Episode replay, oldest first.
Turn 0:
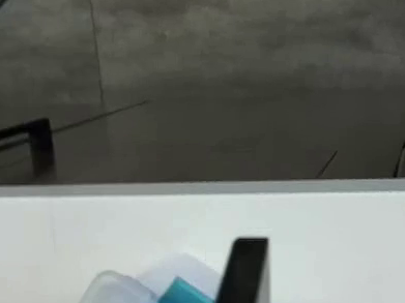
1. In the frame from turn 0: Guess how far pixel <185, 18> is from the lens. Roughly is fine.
147 centimeters.
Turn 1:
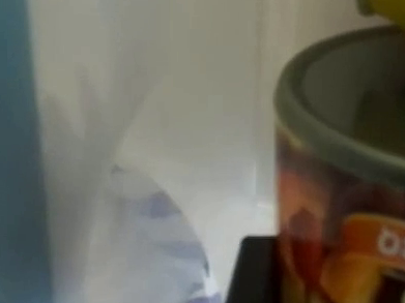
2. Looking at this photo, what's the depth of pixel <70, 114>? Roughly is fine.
Around 23 centimeters.
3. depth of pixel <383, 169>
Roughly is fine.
Around 11 centimeters.
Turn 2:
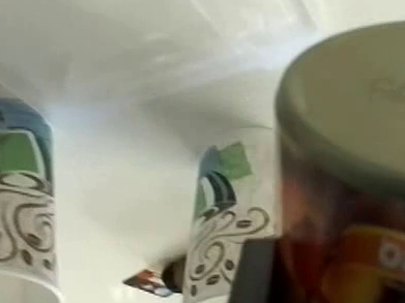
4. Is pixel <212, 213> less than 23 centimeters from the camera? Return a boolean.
false
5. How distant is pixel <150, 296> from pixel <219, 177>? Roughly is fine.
About 26 centimeters apart.
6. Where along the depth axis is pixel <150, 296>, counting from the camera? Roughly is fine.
It's roughly 68 centimeters from the lens.
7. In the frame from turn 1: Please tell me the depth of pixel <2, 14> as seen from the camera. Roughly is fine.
Estimated at 22 centimeters.
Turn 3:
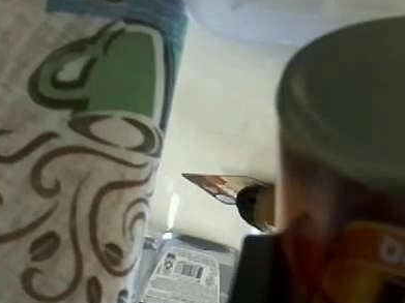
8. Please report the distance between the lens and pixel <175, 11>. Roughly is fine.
It's about 23 centimeters away.
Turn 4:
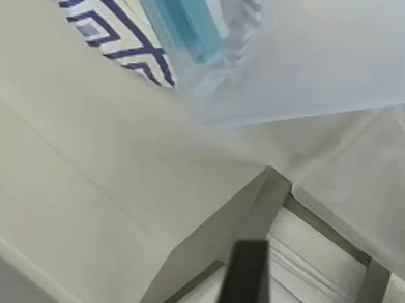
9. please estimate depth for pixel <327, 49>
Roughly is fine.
About 53 centimeters.
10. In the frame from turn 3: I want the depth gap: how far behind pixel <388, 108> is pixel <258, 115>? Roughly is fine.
Roughly 22 centimeters.
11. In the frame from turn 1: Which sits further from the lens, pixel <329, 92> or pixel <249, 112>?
Pixel <249, 112> is farther.
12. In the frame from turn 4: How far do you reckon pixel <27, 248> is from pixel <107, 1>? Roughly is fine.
They're about 27 centimeters apart.
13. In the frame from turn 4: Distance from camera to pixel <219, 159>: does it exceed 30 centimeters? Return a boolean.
true
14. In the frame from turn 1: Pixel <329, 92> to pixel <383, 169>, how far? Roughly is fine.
Straight line: 2 centimeters.
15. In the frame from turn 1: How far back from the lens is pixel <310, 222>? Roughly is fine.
About 12 centimeters.
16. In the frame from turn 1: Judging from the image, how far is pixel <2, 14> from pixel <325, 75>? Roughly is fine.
My estimate is 12 centimeters.
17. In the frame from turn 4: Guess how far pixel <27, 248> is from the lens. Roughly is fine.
Its depth is about 71 centimeters.
